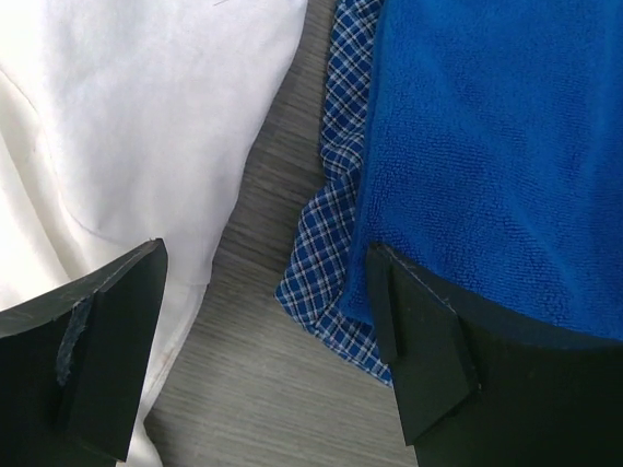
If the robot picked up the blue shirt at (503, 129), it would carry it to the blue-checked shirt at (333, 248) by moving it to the left in the frame.
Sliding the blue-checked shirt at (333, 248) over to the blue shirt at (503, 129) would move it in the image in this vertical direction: up.
